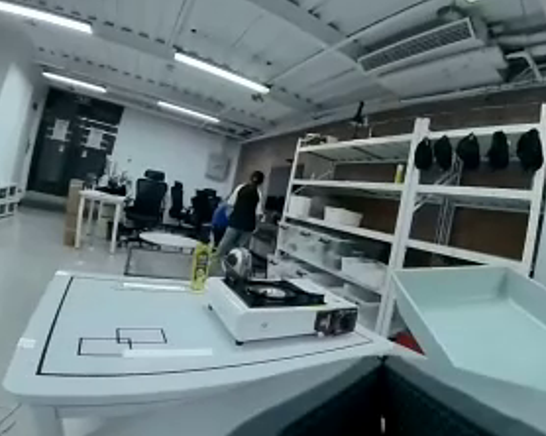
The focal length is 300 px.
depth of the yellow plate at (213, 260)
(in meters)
no yellow plate visible
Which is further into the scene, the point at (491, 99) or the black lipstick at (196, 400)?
no black lipstick visible
What's the distance from my viewpoint to the point at (401, 77)? (in meters)
2.60 m
Point to any table, then give the depth in meters.
(112, 356), 0.51 m
